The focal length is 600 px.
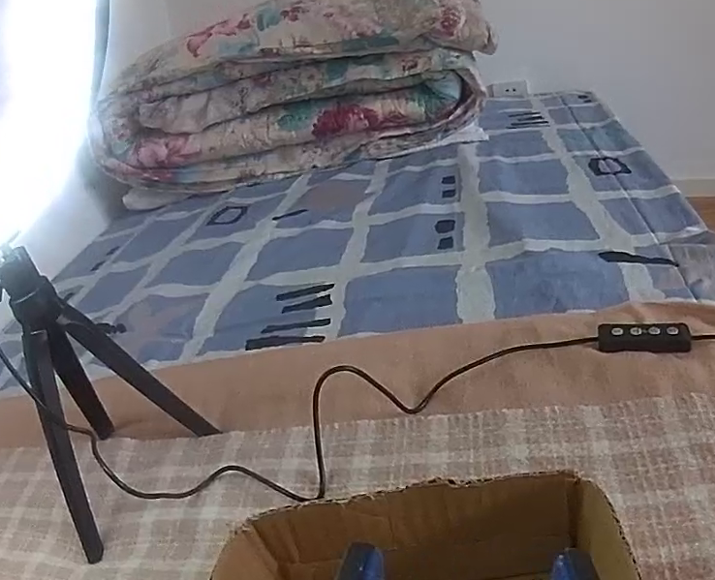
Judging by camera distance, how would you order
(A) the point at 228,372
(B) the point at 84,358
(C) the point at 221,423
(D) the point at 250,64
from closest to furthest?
1. (C) the point at 221,423
2. (A) the point at 228,372
3. (B) the point at 84,358
4. (D) the point at 250,64

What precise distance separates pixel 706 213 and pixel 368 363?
4.064 ft

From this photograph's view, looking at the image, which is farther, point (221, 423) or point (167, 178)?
point (167, 178)

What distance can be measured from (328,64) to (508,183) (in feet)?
1.281

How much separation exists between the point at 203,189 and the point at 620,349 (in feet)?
2.909

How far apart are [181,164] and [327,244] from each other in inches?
18.97

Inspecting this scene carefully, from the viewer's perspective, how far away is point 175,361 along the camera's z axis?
0.576m

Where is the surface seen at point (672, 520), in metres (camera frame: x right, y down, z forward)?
(0.163, 0.116, 0.261)

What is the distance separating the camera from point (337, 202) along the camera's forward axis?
88.1cm

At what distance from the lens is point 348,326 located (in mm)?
551

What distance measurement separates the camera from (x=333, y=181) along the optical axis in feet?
3.169

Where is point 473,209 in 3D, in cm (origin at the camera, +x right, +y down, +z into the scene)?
(14.2, -10.3, 73.9)

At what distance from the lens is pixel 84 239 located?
3.620ft

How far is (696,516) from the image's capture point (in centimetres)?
25.9

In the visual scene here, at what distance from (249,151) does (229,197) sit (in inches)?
3.64

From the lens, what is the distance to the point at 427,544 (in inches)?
10.17

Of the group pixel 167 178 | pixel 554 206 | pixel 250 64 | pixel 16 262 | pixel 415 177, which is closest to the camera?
pixel 16 262

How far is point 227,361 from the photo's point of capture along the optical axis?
1.685ft

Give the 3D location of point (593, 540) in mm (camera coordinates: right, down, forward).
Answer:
(100, 107, 225)

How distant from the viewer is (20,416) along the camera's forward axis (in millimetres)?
531

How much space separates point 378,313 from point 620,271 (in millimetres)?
233

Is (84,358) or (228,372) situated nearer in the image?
(228,372)

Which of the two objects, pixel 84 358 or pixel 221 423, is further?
pixel 84 358
